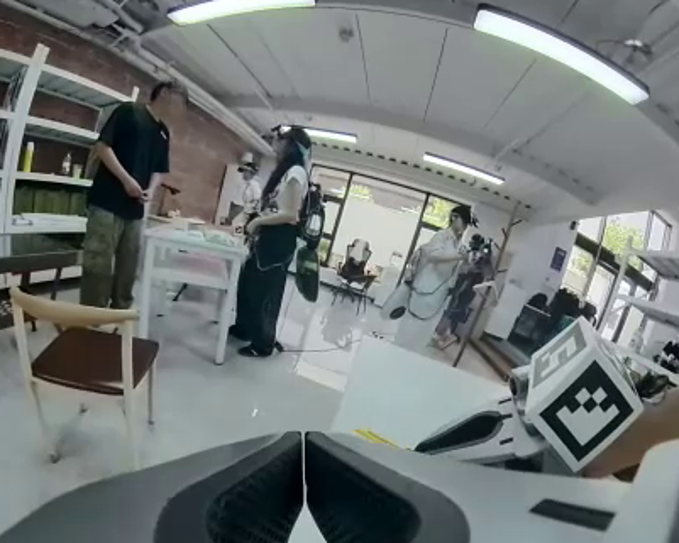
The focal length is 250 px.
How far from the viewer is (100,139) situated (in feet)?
3.508

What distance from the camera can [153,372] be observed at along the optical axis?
31.34 inches

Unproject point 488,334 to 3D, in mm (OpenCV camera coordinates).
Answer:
(2913, 1130, 4579)

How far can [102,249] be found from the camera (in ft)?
3.908

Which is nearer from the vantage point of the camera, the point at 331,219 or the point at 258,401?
the point at 258,401

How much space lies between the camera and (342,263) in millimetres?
5006

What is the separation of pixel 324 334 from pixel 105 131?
257.3cm

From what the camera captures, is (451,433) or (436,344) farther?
(436,344)

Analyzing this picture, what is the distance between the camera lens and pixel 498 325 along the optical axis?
4.540m

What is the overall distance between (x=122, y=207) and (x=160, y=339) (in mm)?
946

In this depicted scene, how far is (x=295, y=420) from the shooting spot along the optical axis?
4.125 feet

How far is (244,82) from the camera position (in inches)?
121.84

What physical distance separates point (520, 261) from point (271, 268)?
486.4 centimetres

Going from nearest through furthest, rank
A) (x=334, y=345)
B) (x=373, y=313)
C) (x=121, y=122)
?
(x=121, y=122)
(x=334, y=345)
(x=373, y=313)

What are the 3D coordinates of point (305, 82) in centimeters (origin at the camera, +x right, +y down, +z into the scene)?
(-36.3, -244.6, 294.8)

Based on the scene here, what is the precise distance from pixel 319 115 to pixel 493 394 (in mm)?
3900

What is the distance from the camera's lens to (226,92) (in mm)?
3410

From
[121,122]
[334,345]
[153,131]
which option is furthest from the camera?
[334,345]

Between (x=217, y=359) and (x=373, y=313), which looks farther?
(x=373, y=313)

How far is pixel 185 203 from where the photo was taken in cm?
355.3

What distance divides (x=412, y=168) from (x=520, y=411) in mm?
5117

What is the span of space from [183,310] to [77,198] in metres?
1.510

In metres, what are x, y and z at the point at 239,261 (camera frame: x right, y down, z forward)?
(-0.573, -0.069, 1.408)
